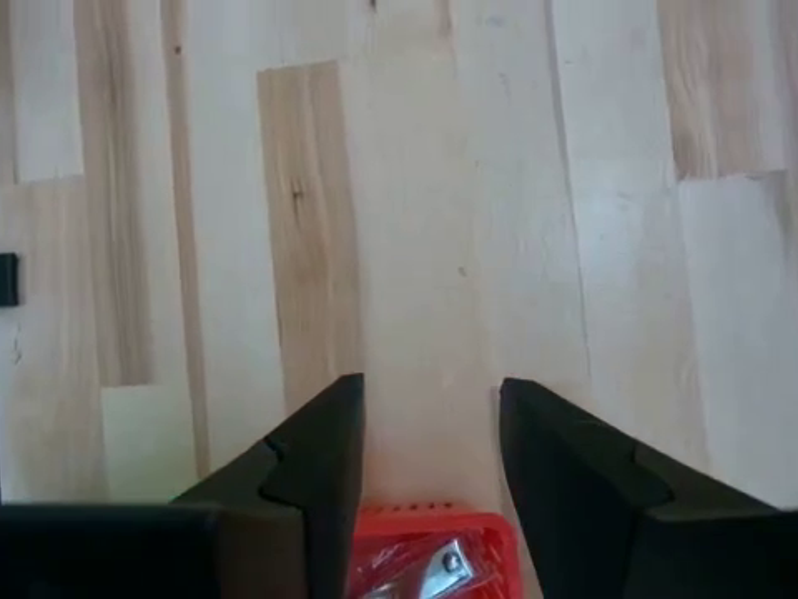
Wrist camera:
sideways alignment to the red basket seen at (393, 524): 7 millimeters to the left.
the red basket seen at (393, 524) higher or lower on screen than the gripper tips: Lower.
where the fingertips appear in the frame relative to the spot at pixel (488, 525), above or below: Above.
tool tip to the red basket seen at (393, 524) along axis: 47 millimeters.
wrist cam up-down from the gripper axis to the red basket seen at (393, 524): 78 millimeters down.
